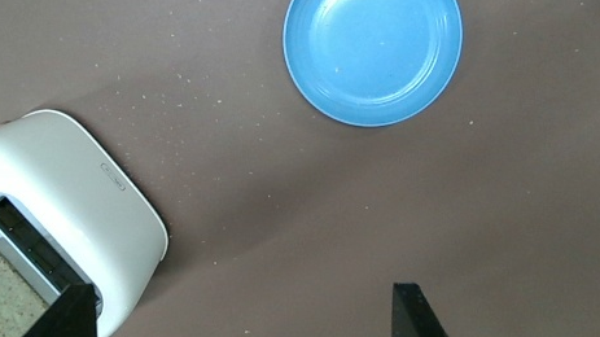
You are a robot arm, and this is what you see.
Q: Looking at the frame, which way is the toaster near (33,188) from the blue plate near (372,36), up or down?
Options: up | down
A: down
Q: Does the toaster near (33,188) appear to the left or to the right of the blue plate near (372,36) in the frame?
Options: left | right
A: left
